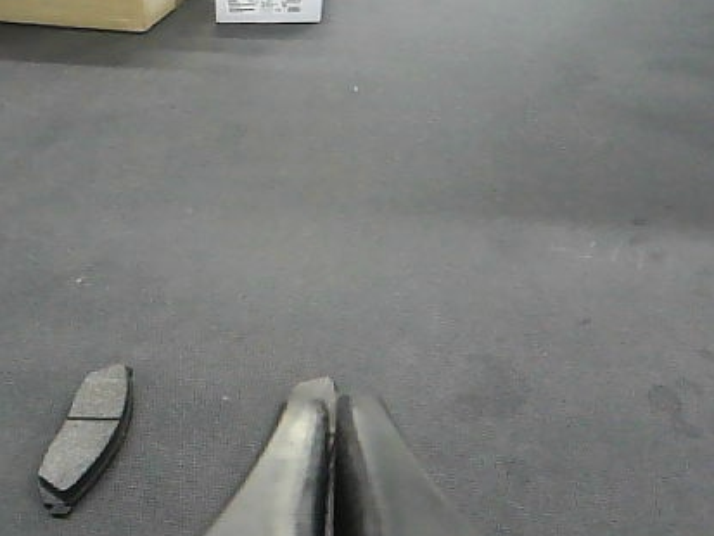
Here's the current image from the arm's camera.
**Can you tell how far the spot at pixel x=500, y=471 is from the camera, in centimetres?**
48.6

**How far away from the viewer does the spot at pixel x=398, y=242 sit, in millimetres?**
682

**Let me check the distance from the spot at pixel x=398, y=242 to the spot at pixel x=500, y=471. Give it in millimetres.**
242

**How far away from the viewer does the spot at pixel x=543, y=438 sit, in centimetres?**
50.7

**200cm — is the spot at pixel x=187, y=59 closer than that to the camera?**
yep

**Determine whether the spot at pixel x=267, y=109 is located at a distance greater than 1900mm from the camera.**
nope

